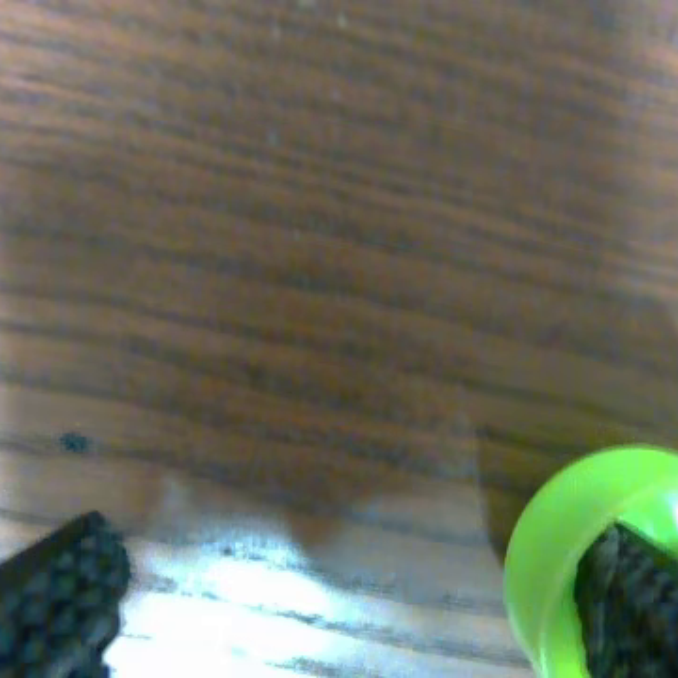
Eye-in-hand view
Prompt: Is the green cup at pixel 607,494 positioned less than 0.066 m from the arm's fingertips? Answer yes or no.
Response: Yes.

